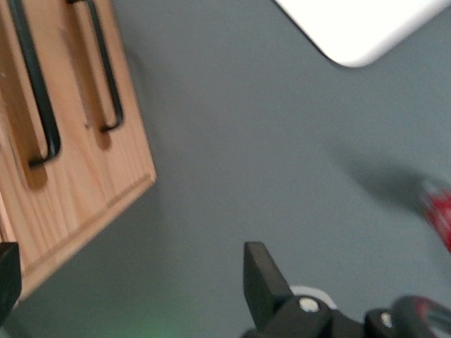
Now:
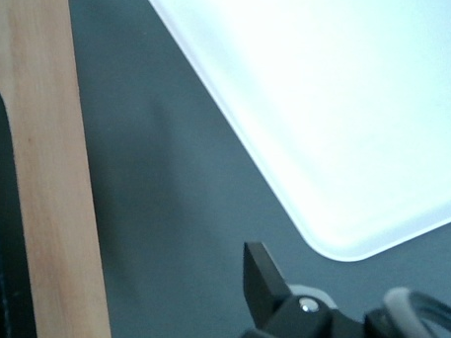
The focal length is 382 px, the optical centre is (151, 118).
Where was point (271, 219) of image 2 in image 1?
[304, 55]
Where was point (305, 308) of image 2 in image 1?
on the gripper
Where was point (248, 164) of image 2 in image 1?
[282, 19]
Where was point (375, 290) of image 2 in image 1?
[380, 87]
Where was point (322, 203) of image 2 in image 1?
[338, 35]
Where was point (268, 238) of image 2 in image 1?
[303, 70]
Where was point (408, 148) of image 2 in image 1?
out of view
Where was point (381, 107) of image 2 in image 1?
out of view
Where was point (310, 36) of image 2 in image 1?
out of view
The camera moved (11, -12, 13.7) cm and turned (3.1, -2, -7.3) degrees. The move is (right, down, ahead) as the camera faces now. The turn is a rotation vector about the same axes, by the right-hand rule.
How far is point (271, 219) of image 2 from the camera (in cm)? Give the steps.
Match in image 1: (304, 55)
Lens distortion: small
With the camera's turn undone = (304, 55) rotated by (-3.1, 2, 7.3) degrees = (324, 96)
Disparity in y = 96 - 219 = -123 px
Pixels from centre = 96 - 118 = -22 px
Depth = (focal length · move down - pixels from centre · move ahead) / disparity = (382 · (-12) - (-22) · 13.7) / (-123) = (-4584 - (-301.4)) / (-123) = -4282.6 / (-123) = 34.8 cm
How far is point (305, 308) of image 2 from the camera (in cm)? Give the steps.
Match in image 1: it moves with the camera, so can't triangulate
Depth by eye ≈ 9.4 cm
